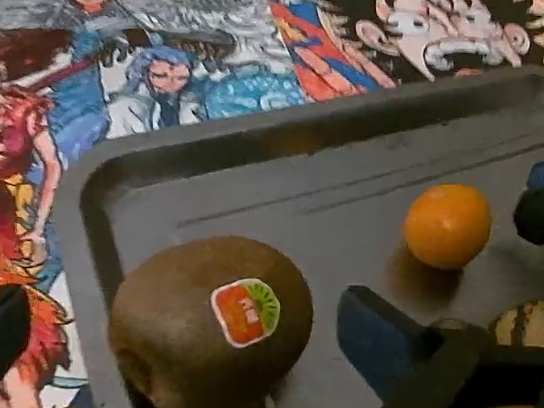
What does the stickered kiwi located at [211, 328] measure across?
=> About 56 millimetres.
Camera-to-stickered kiwi located at [211, 328] range?
=> About 157 millimetres.
What's the distance to the steel tray located at [340, 106] from the camera position?
=> About 282 millimetres.
Can you estimate how far the steel tray located at [340, 106] is from the stickered kiwi located at [211, 328]?
=> About 159 millimetres.
